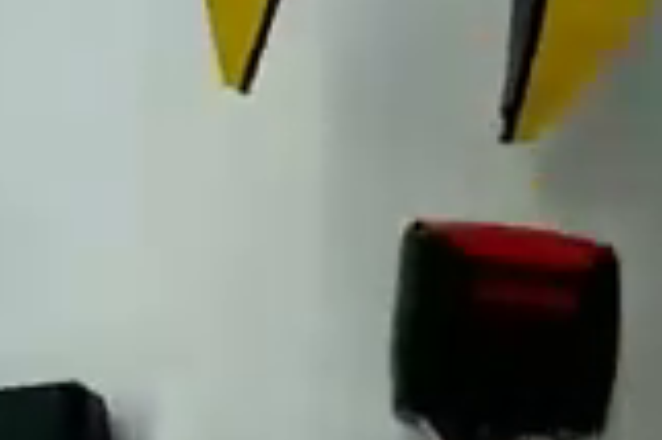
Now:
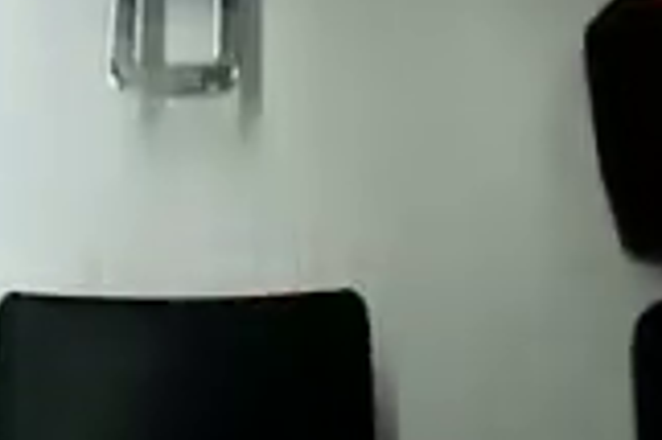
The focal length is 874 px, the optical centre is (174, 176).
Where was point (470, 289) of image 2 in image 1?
[279, 422]
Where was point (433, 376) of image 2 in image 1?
out of view
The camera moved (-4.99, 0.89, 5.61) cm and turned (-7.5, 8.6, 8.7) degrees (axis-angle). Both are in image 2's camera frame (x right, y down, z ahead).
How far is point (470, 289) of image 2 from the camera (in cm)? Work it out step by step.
In image 1: (279, 422)
Lens distortion: too large to triangulate
Depth by eye: about 14.2 cm
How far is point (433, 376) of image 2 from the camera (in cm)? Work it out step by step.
In image 1: out of view, so can't triangulate
Depth by eye: about 13.7 cm
